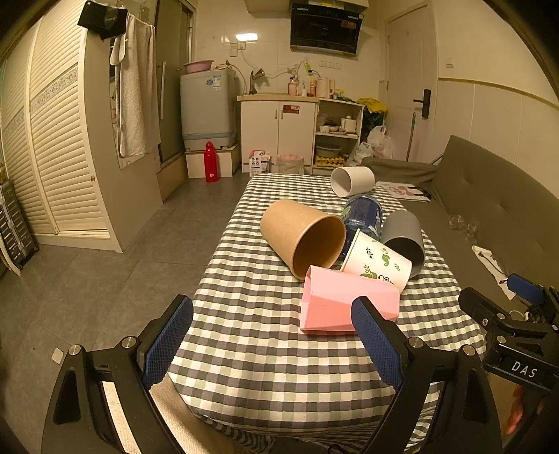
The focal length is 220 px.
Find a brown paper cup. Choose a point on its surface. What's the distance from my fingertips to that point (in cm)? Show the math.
Where the fingertips would meet: pixel (271, 295), depth ≈ 13.1 cm
Brown paper cup: pixel (321, 232), depth ≈ 29.1 cm
Ahead = object depth - fingertip depth = 29.1 - 13.1 = 16.0 cm
Right of the fingertips ≈ 6.8 cm
Down from the fingertips ≈ -4.4 cm
Straight-line distance = √(ahead² + right² + down²) = √(16.0² + 6.8² + (-4.4)²) = 17.9 cm
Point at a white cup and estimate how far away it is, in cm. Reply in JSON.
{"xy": [348, 182], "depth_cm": 48.9}
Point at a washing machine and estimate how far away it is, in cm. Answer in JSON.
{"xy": [208, 96], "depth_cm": 156.3}
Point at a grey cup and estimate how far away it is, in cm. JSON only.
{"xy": [402, 235], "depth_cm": 24.1}
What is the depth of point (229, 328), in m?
0.210
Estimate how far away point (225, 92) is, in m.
1.565
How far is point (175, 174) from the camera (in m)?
1.789
